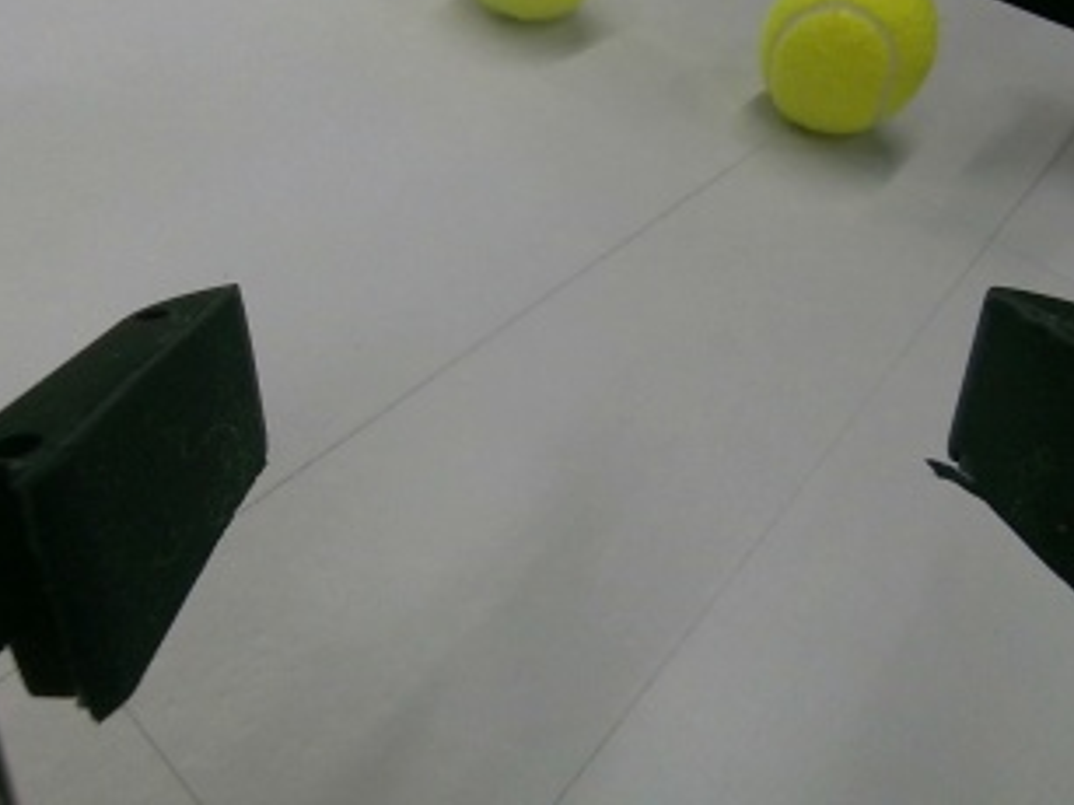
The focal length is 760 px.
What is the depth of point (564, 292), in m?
0.234
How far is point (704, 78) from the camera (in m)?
0.339
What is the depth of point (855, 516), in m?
0.197
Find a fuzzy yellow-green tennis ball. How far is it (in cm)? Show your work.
Pixel: (851, 22)
Opposite edges: (764, 49), (935, 49)
Size in the image = 935 - 764 = 171 px
Real size ≈ 6.3 cm
Distance from the camera = focal length * real size / size in the image = 760 * 6.3 / 171 = 28.0 cm
